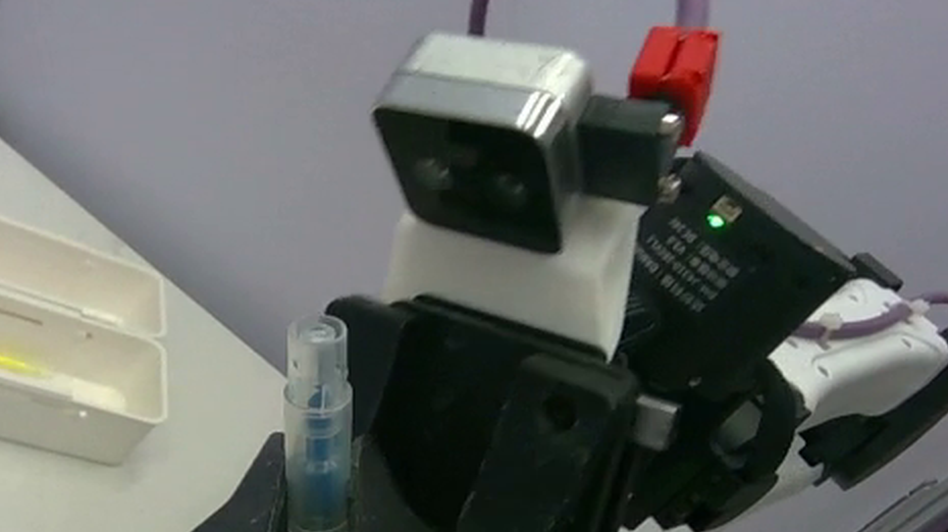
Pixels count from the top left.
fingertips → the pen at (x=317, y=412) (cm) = 4
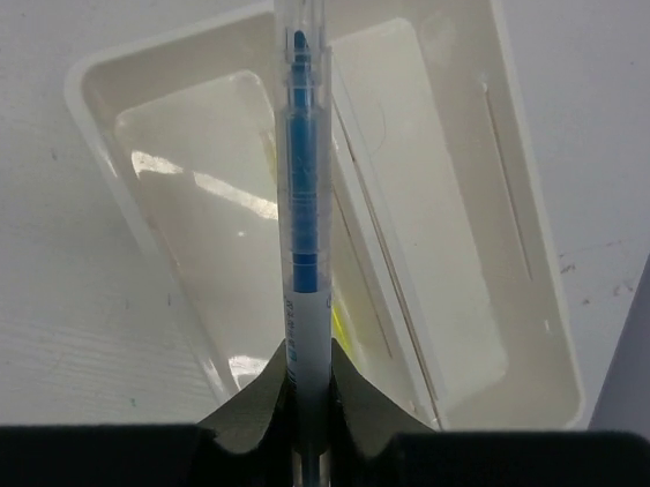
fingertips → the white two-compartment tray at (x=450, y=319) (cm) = 18
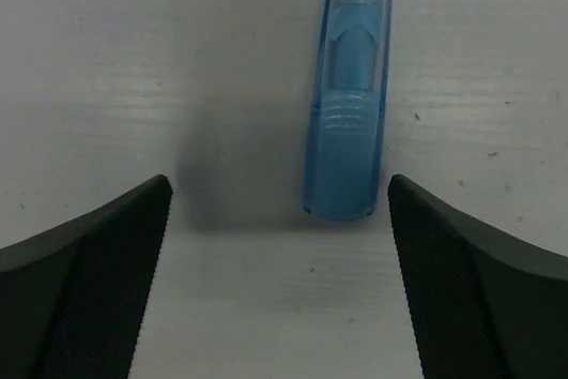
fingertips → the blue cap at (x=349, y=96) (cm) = 5
